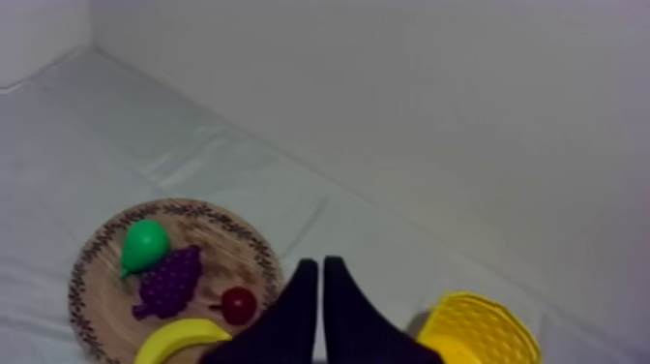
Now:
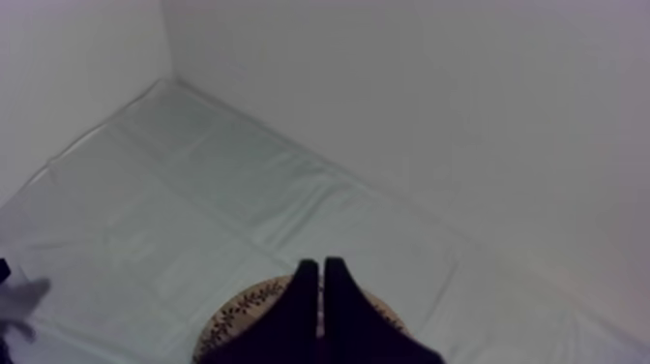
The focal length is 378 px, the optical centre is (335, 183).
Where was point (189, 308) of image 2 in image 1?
[76, 224]
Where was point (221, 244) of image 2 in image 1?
[111, 173]
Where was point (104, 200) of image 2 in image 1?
[17, 140]
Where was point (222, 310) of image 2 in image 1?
[105, 225]
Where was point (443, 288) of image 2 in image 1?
[309, 216]
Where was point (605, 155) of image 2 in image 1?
[450, 77]
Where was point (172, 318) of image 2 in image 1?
[61, 233]
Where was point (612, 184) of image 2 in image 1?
[461, 105]
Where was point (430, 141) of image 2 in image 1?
[297, 82]
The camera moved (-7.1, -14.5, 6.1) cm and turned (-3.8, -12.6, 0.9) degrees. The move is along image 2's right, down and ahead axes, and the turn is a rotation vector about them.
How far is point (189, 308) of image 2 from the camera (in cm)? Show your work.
In image 1: (76, 224)
Lens distortion: too large to triangulate
Estimated depth ≈ 48.9 cm
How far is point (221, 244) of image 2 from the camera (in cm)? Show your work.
In image 1: (111, 173)
Lens distortion: too large to triangulate
Estimated depth ≈ 56.0 cm
